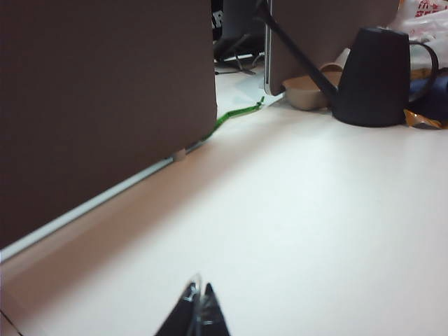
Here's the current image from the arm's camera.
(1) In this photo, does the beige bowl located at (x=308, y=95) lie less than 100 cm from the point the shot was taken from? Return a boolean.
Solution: True
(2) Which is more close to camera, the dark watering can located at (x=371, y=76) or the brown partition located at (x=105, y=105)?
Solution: brown partition
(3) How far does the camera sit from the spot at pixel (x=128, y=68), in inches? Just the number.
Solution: 15.8
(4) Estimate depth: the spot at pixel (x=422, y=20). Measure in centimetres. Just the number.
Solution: 96.6
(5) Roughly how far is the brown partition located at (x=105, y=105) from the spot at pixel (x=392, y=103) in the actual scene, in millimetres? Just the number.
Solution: 526
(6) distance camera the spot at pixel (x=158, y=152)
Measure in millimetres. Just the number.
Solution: 491
